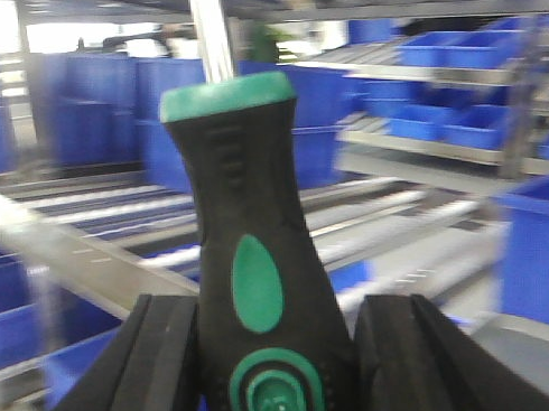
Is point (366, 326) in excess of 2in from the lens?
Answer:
yes
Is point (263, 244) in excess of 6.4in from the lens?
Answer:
no
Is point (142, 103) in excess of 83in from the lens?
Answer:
no
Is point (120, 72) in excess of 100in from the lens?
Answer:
no
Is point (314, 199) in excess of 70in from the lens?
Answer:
no
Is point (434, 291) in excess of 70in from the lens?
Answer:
no
